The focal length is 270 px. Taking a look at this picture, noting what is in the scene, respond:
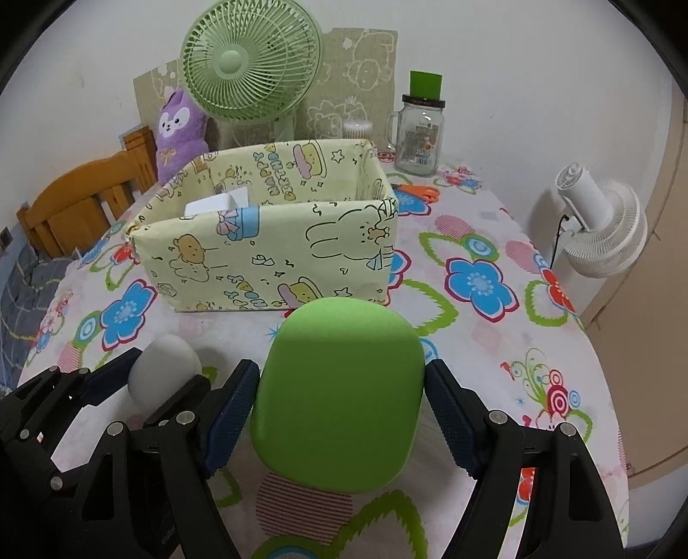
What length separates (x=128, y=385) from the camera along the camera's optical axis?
11.5 cm

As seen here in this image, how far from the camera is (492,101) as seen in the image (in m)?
0.396

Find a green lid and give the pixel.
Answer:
(425, 86)

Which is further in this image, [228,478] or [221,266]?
[221,266]

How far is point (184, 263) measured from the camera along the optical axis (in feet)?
0.530

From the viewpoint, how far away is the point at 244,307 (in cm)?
20.6

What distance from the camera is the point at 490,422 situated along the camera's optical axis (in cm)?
6.7

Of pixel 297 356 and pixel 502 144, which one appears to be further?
pixel 502 144

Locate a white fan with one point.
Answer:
(602, 228)

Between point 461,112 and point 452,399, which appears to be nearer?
point 452,399

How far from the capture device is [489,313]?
0.212 metres

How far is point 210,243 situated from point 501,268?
277mm

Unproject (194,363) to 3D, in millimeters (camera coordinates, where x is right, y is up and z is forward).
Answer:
(-84, -39, 130)

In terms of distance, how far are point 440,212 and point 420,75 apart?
228 mm

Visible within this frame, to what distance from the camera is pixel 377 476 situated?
88 mm

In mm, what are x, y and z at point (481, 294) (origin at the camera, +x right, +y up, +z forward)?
(132, 0, 227)

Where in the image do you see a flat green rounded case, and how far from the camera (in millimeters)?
(340, 396), 106 millimeters

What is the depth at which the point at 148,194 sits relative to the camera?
43.4cm

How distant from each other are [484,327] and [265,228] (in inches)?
7.40

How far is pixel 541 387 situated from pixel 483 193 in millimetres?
343
